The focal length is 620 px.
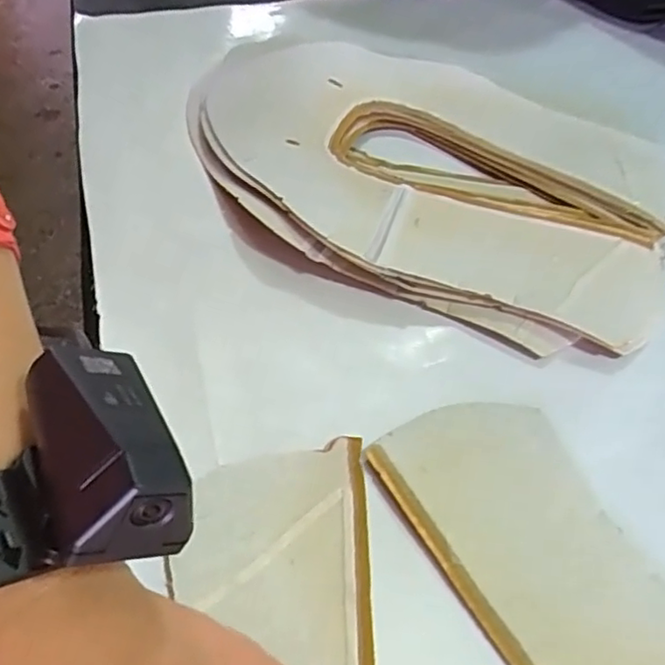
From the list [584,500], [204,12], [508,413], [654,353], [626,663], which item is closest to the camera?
[626,663]

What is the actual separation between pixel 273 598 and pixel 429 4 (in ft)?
1.675

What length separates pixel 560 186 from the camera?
36.9 cm

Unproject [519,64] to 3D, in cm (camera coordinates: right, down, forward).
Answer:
(14.9, -21.4, 49.8)

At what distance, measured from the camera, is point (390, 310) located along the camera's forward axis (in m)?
0.320

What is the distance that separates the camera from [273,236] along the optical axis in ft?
1.082

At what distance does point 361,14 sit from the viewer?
20.43 inches

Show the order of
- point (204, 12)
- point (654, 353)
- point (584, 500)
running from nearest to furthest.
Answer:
point (584, 500), point (654, 353), point (204, 12)

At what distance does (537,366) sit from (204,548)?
17.5 centimetres

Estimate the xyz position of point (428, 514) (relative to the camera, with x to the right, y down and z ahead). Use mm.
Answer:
(38, 73, 250)

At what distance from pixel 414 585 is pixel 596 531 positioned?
79 millimetres

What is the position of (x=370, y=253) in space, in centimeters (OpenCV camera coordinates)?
(2.0, -4.1, 32.0)

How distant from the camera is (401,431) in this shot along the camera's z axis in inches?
10.87

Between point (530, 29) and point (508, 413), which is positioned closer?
point (508, 413)

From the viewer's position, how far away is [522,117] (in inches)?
17.05

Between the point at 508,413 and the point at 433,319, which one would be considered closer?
the point at 508,413

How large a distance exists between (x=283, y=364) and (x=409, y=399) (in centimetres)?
6.2

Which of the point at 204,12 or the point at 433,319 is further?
the point at 204,12

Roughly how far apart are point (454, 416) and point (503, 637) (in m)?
0.091

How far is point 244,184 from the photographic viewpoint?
14.01 inches

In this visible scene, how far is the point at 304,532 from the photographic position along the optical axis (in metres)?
0.245

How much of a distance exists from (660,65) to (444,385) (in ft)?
1.243

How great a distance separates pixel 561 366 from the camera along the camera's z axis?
0.994ft
